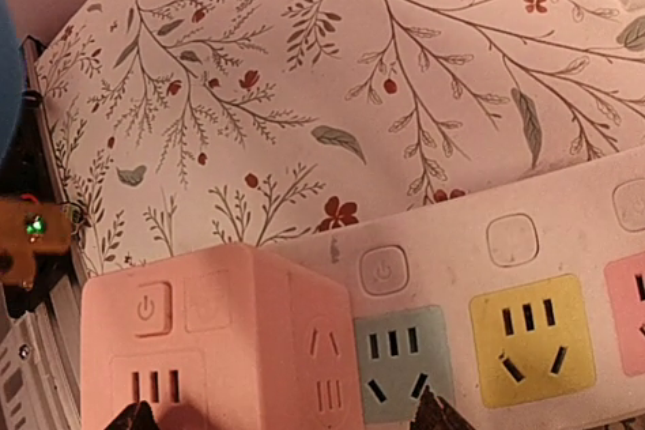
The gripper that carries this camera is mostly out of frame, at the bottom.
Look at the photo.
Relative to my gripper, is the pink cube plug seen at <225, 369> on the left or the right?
Left, I think.

